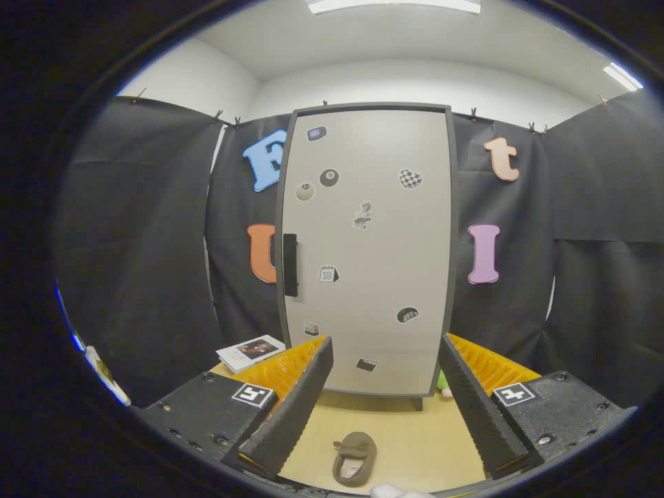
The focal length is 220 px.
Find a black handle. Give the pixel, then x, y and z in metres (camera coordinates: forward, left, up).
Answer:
(290, 264), at (0.503, 0.097, -0.040)

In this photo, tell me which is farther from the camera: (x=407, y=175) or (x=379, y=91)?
(x=379, y=91)

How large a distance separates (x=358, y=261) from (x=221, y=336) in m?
1.200

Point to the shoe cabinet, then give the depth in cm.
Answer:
(375, 228), 45.7 cm

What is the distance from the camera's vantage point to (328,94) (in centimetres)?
113.4

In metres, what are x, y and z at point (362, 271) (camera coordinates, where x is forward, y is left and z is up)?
(0.468, -0.063, -0.055)

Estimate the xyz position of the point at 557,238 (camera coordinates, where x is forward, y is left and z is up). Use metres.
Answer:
(0.663, -1.088, 0.065)

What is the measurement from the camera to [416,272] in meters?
0.439

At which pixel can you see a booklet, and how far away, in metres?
(251,350), 0.835 metres

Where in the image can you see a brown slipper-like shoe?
[353, 458]

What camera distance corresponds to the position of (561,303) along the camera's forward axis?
614mm

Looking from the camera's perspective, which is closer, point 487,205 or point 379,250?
point 379,250

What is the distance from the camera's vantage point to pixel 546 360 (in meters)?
0.608

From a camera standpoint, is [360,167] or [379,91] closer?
[360,167]

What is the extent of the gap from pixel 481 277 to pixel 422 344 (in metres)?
0.644

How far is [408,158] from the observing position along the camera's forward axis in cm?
43.0

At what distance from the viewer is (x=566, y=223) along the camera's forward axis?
595 mm

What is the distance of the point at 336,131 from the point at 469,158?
2.519 ft

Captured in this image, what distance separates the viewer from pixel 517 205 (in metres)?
0.776

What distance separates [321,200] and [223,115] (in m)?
1.407

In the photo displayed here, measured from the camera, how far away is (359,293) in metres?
0.473
